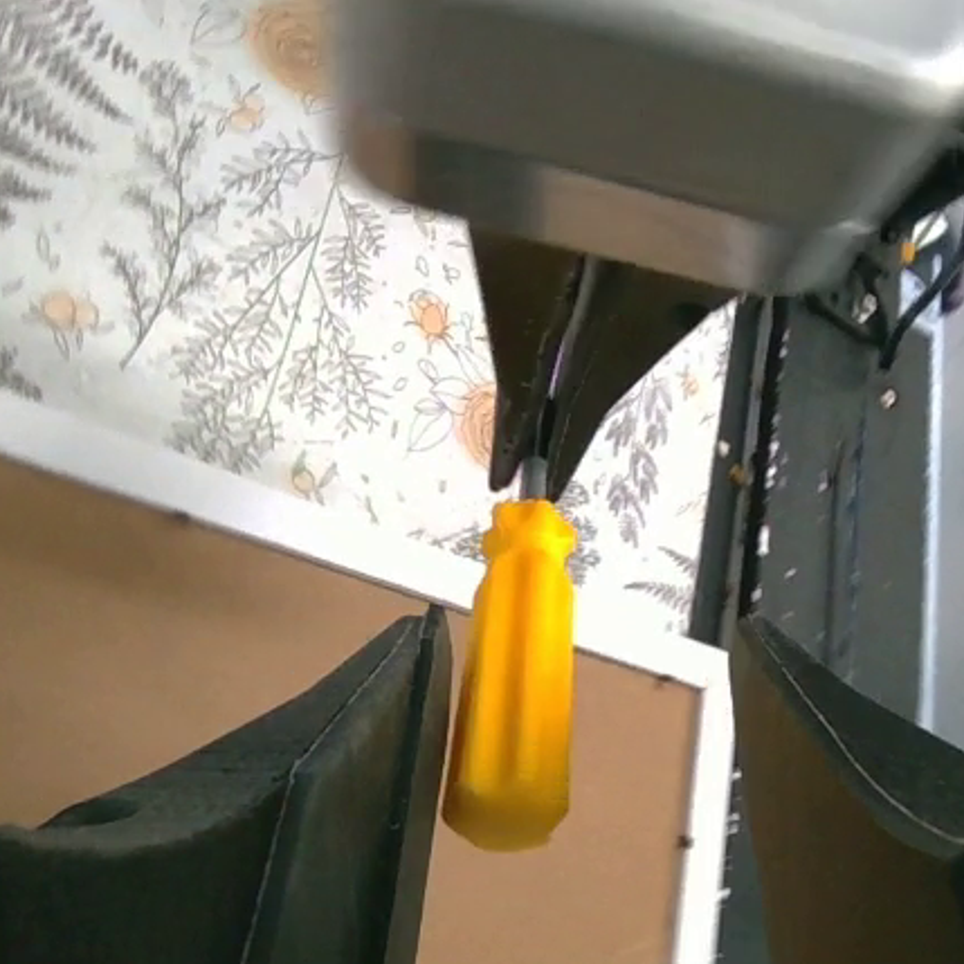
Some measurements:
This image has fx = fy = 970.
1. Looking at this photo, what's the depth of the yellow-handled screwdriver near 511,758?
The yellow-handled screwdriver near 511,758 sits about 132 millimeters away.
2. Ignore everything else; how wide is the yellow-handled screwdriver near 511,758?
About 16 millimeters, judging by the image.
